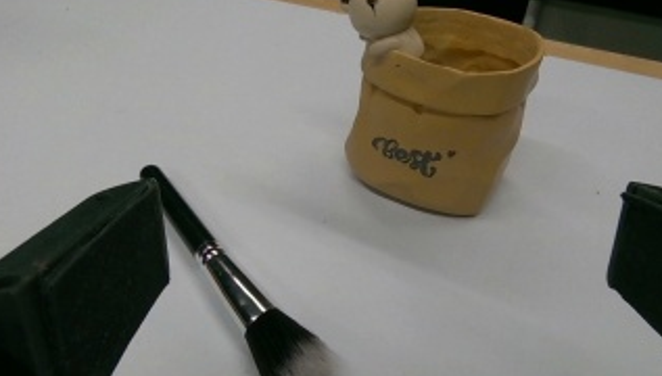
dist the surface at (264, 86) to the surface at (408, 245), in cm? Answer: Estimated: 17.7 centimeters.
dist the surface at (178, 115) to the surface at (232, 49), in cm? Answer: Estimated: 11.0 centimeters.
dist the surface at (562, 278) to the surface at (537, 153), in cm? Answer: Estimated: 9.5 centimeters.
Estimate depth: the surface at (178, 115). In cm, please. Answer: It's roughly 29.7 centimeters from the lens.
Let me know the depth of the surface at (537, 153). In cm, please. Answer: The surface at (537, 153) sits about 26.0 centimeters away.
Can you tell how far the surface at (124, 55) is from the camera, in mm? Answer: Maybe 373 millimeters.
